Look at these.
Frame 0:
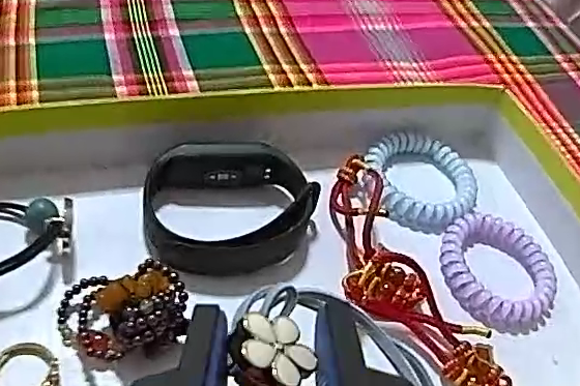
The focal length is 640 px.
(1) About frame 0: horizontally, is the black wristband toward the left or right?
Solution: Left.
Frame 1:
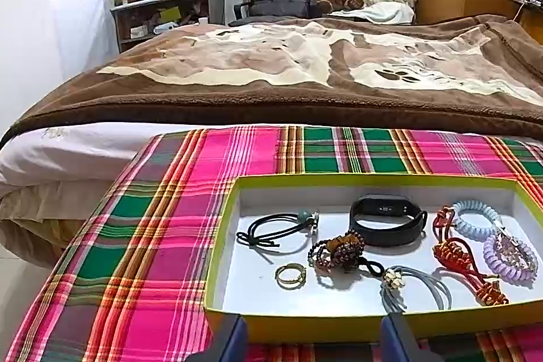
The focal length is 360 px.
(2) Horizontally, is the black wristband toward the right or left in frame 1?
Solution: Right.
